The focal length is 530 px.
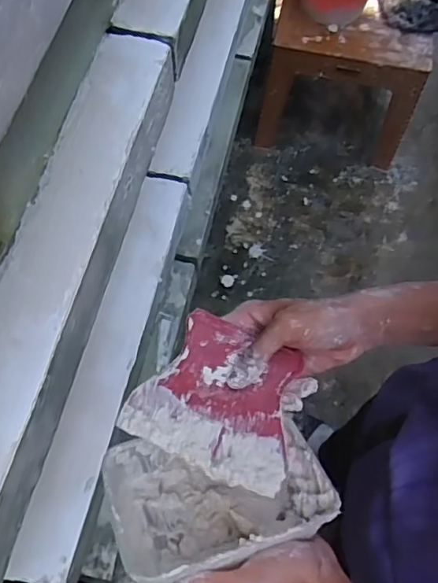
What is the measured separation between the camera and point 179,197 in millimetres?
876

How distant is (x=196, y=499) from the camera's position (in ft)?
1.458

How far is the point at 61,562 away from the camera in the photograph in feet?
2.125

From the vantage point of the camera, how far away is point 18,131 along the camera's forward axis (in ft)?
1.677

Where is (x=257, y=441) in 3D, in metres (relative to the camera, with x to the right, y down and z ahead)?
(0.028, 0.108, 0.383)

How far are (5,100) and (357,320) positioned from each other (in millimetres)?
289

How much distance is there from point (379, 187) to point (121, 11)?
1.349 meters

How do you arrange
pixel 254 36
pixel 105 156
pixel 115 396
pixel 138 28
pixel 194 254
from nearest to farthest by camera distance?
pixel 105 156 < pixel 138 28 < pixel 115 396 < pixel 194 254 < pixel 254 36

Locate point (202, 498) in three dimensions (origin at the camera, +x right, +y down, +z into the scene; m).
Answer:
(-0.013, 0.172, 0.445)

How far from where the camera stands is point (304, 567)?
0.394m

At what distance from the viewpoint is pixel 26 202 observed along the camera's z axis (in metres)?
0.526

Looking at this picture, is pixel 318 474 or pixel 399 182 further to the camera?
pixel 399 182

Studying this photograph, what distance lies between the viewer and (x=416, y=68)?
1.436 meters

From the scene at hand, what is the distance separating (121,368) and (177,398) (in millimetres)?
373

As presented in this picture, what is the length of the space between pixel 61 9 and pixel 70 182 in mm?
213

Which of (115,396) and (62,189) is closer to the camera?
(62,189)

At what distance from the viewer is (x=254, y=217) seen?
1754 mm

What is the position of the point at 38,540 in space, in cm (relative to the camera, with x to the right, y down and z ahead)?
(-22.2, 30.8, 66.5)

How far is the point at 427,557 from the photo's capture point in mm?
416

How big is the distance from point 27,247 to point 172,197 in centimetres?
39.2

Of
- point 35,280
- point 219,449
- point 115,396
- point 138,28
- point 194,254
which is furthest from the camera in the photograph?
point 194,254

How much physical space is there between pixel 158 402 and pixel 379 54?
4.538 ft

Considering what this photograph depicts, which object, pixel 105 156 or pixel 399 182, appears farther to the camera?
pixel 399 182
